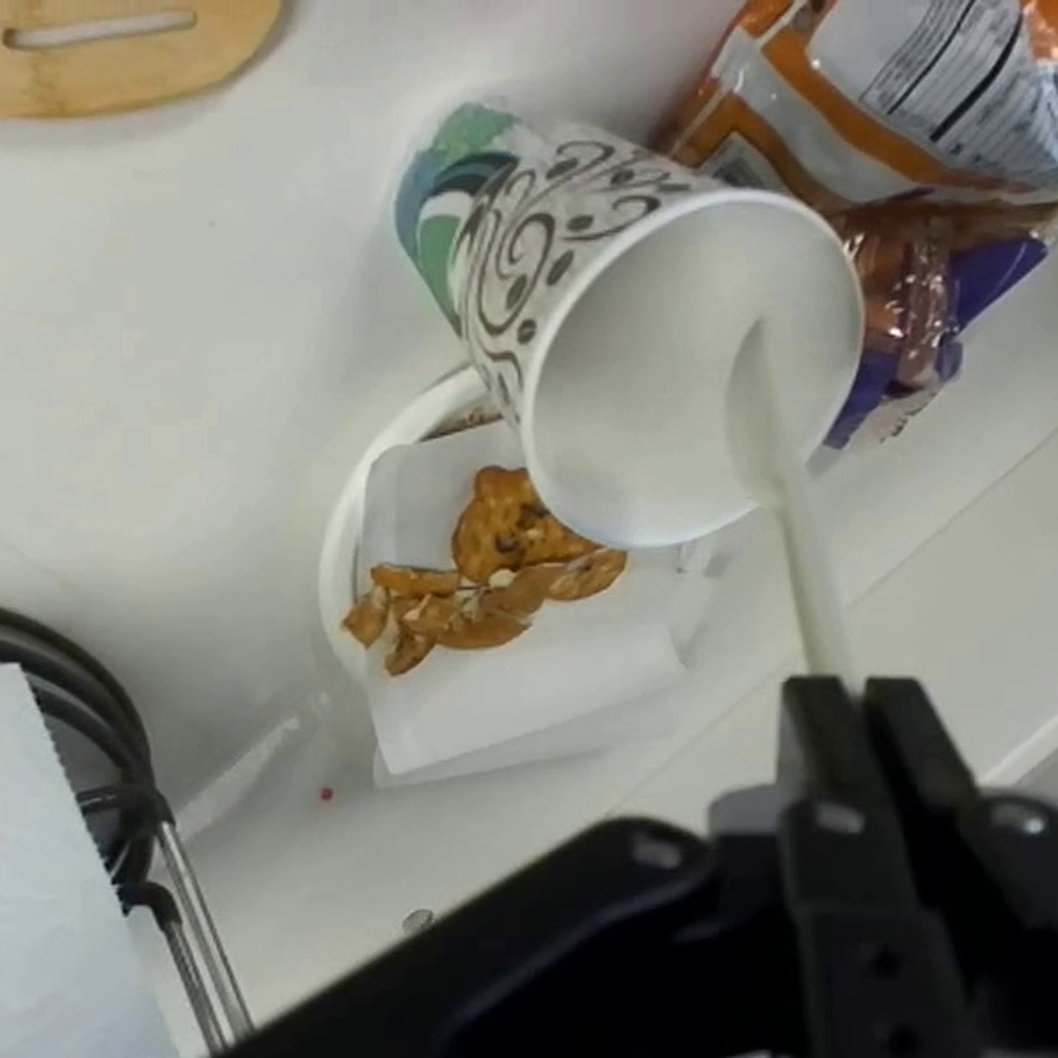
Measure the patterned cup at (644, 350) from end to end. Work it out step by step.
Real size ≈ 11.0 cm
Edges: (416, 269), (832, 418)
Size in pixels = √((832 - 416)² + (418 - 269)²) = 442 px
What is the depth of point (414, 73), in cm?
33.2
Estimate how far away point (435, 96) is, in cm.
33.9
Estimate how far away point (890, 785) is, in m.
0.15
